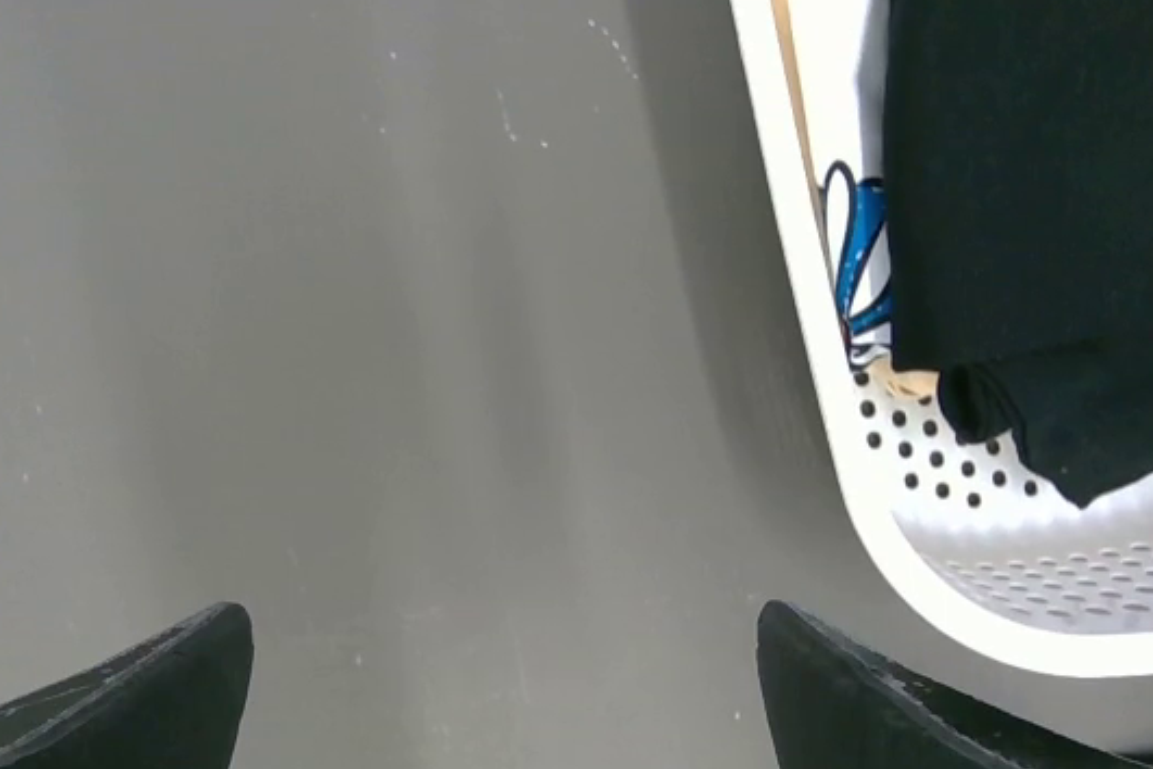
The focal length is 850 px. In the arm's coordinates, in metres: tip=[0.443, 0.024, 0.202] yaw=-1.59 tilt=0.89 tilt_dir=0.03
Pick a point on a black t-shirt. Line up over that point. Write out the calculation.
Black t-shirt: pixel (1056, 192)
Where the gripper would land: (534, 560)
Error right in the picture: about 0.143 m
Error up in the picture: about 0.106 m
Picture right, in the arm's axes = (cos(yaw), sin(yaw)) = (cos(-1.59), sin(-1.59)) = (-0.019, -1.000)
Picture up, in the arm's axes = (-sin(yaw), cos(yaw)) = (1.000, -0.019)
Move = error right * picture right + error up * picture up = 0.143 * (-0.019, -1.000) + 0.106 * (1.000, -0.019) = (0.103, -0.145) m
Target = tip + move = (0.443, 0.024) + (0.103, -0.145) = (0.546, -0.121) m
Length of the move = sqrt(0.103^2 + (-0.145)^2) = 0.178 m
Already lined up (within 0.02 m)? 0.178 >= 0.02, so no
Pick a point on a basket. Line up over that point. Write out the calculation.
Basket: pixel (811, 344)
Where the gripper would land: (534, 560)
Error right in the picture: about 0.080 m
Error up in the picture: about 0.066 m
Picture right, in the arm's axes = (cos(yaw), sin(yaw)) = (cos(-1.59), sin(-1.59)) = (-0.019, -1.000)
Picture up, in the arm's axes = (-sin(yaw), cos(yaw)) = (1.000, -0.019)
Move = error right * picture right + error up * picture up = 0.080 * (-0.019, -1.000) + 0.066 * (1.000, -0.019) = (0.064, -0.081) m
Target = tip + move = (0.443, 0.024) + (0.064, -0.081) = (0.507, -0.057) m
Length of the move = sqrt(0.064^2 + (-0.081)^2) = 0.103 m
Already lined up (within 0.02 m)? 0.103 >= 0.02, so no
